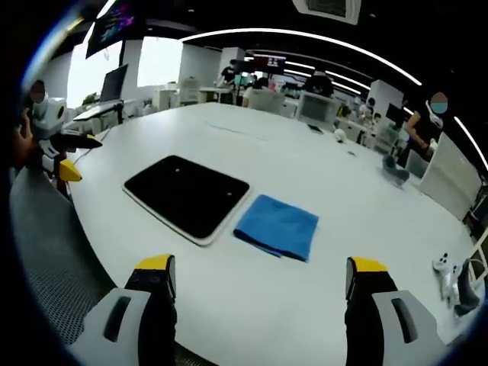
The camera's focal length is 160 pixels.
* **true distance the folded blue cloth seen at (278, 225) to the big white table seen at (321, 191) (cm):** 17.4
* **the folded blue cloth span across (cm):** 11.1
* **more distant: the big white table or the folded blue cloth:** big white table
